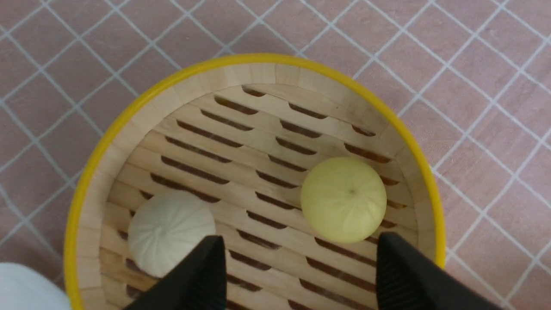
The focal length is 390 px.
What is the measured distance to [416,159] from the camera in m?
0.249

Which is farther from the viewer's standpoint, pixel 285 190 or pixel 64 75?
pixel 64 75

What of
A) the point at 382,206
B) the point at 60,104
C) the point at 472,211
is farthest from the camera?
the point at 60,104

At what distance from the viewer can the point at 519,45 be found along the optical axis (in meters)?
0.343

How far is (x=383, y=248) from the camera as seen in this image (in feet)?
0.354

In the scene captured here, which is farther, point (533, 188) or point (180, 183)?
point (533, 188)

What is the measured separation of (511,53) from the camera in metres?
0.341

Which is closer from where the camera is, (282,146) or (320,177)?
(320,177)

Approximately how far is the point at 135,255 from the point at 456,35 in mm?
314

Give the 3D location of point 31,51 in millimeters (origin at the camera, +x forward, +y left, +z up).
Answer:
(341, 220, 96)

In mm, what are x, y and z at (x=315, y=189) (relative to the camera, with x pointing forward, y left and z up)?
(243, -20, -17)

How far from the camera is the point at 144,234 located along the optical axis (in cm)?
23.3

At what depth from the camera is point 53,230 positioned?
0.294 metres

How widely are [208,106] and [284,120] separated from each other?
0.192 feet

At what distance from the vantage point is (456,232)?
0.295 m

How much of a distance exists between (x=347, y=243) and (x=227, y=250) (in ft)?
0.267

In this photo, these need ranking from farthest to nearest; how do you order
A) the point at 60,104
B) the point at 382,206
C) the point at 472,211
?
the point at 60,104
the point at 472,211
the point at 382,206

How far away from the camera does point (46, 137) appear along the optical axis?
0.317m

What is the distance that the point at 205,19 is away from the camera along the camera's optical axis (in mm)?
352

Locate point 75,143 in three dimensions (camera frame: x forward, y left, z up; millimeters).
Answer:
(315, 167, 15)

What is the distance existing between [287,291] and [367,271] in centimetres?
5.5

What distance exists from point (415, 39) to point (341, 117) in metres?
0.120

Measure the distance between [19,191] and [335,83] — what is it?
25.4cm
